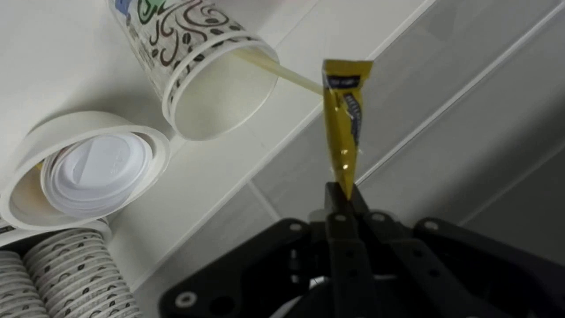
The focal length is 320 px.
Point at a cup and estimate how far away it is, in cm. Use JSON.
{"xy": [212, 87], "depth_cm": 23.5}
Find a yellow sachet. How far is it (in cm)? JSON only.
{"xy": [344, 73], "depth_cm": 13.9}
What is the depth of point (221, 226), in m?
0.46
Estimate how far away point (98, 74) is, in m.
0.29
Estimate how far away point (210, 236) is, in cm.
46.1
